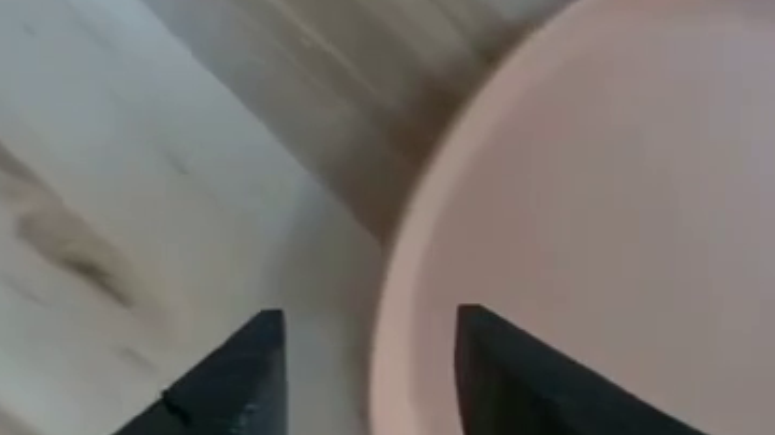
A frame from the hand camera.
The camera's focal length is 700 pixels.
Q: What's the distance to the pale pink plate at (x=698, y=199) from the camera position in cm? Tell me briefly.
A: Roughly 16.1 cm from the viewpoint.
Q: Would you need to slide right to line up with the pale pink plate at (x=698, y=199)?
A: Yes
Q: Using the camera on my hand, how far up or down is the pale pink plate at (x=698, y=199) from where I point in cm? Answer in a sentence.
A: Moving 0.3 cm up aligns it.
